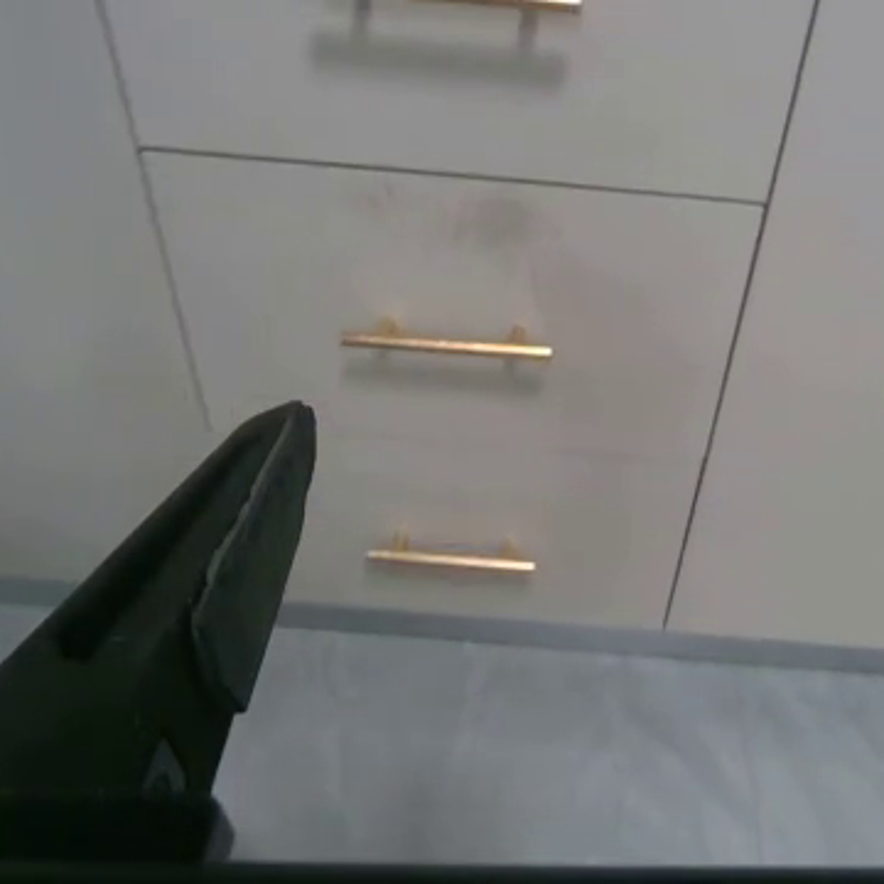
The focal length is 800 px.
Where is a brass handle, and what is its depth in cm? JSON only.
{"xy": [386, 340], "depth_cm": 58.7}
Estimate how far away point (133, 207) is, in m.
0.534
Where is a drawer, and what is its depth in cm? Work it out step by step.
Position in the image: (617, 96)
Opposite edges: (131, 100), (789, 100)
Size in pixels = 789 - 131 = 658 px
True size ≈ 40.5 cm
Depth = focal length * true size / size in pixels = 800 * 40.5 / 658 = 49.2 cm
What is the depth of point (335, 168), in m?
0.517
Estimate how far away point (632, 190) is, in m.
0.529
